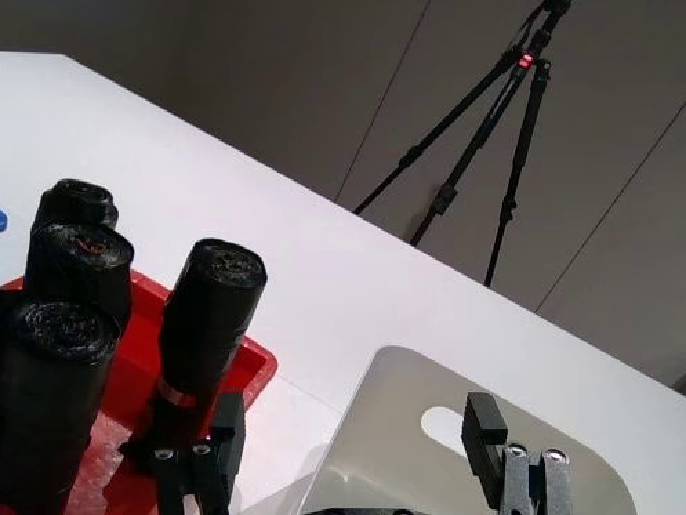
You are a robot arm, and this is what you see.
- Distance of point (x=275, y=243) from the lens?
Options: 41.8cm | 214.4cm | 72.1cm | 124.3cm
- 72.1cm
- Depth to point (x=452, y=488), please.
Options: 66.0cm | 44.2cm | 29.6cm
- 44.2cm
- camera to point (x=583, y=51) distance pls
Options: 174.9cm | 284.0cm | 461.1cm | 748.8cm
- 174.9cm
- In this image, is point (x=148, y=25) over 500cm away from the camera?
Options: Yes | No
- No
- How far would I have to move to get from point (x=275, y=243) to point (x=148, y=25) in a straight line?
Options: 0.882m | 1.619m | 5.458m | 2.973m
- 1.619m
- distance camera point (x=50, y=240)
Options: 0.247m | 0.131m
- 0.247m
